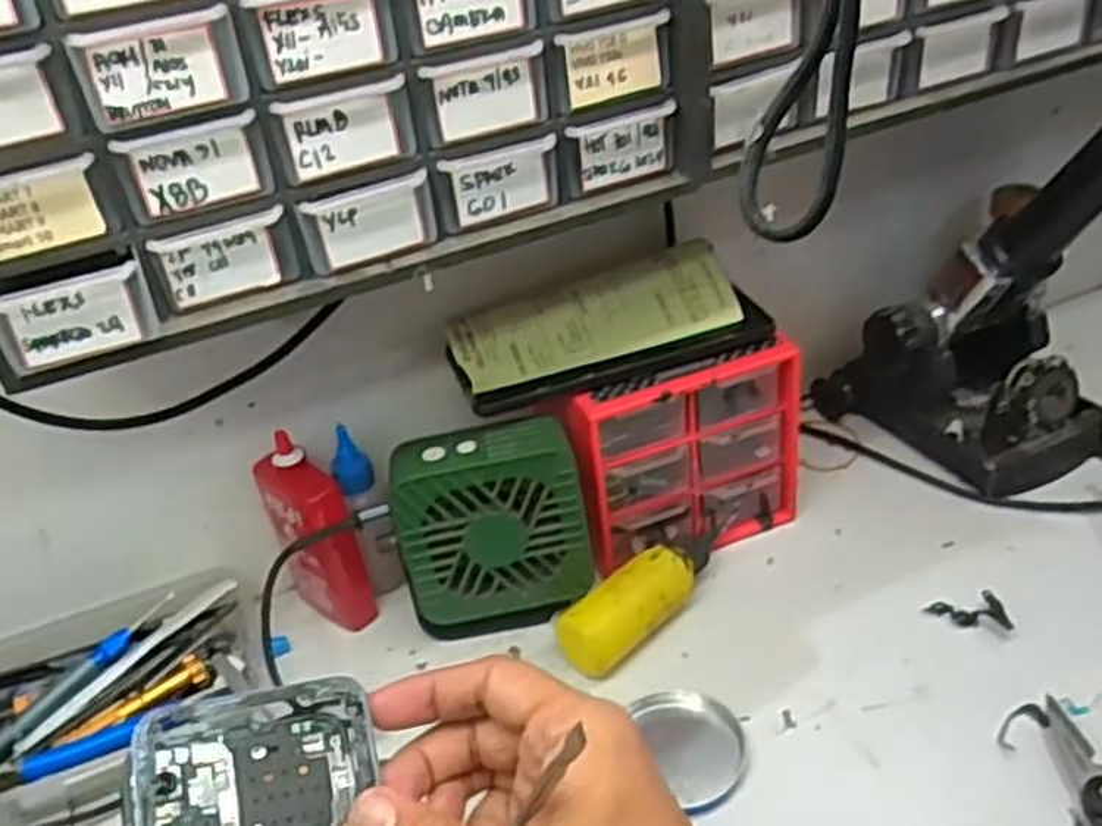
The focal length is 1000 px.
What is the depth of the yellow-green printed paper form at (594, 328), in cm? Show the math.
Opposite edges: (457, 365), (725, 275)
Actual size ≈ 15.5 cm
Apparent size = √((725 − 457)² + (365 − 275)²) = 283 px
Depth = focal length × actual size ÷ apparent size = 1000 × 15.5 ÷ 283 = 54.8 cm
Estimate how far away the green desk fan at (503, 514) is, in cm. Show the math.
Opposite edges: (473, 426), (513, 629)
Actual size ≈ 11.1 cm
Apparent size = √((513 − 473)² + (629 − 426)²) = 207 px
Depth = focal length × actual size ÷ apparent size = 1000 × 11.1 ÷ 207 = 53.6 cm
